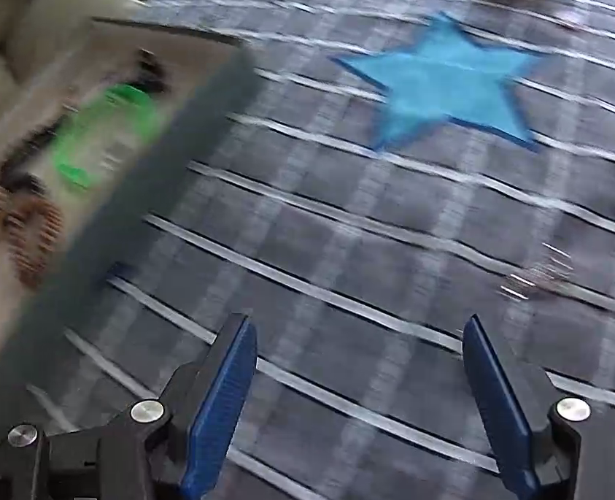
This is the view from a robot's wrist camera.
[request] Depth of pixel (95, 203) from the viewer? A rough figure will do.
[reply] approximately 20 centimetres
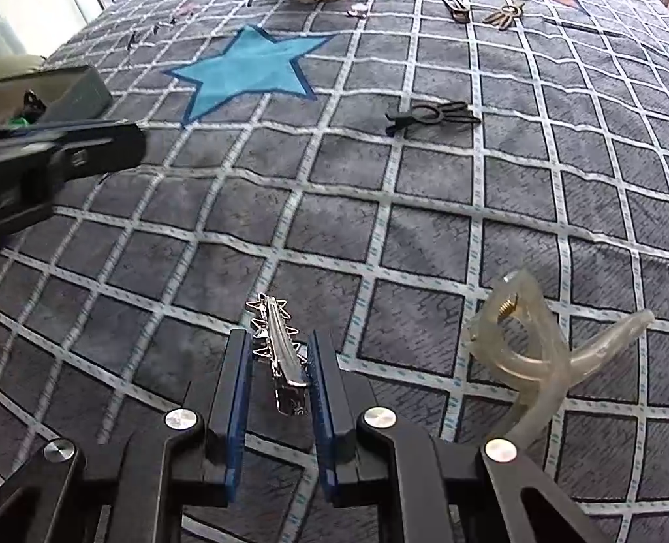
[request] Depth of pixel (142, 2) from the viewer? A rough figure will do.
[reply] approximately 38 centimetres
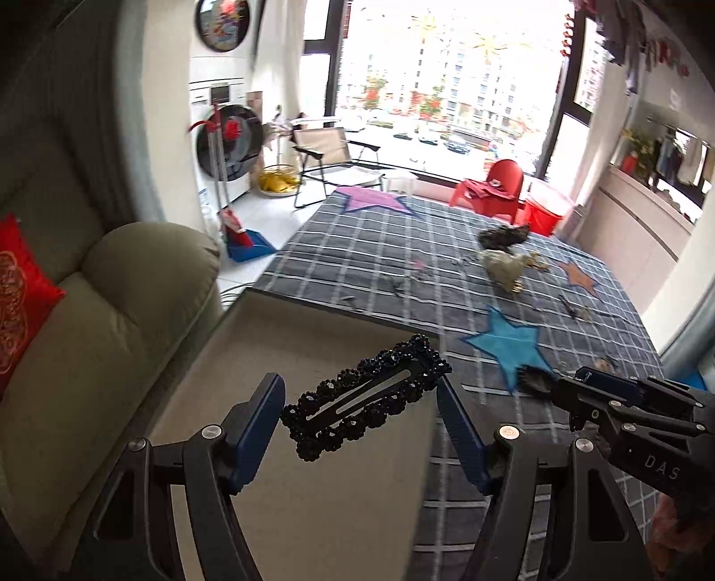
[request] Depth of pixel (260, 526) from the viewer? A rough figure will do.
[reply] approximately 14 centimetres
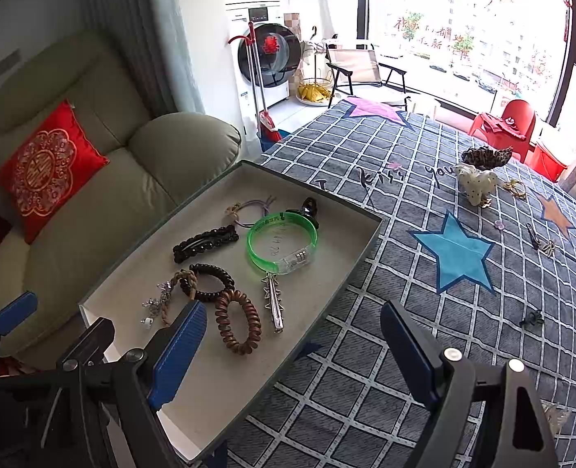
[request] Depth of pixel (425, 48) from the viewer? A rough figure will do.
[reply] approximately 137 centimetres
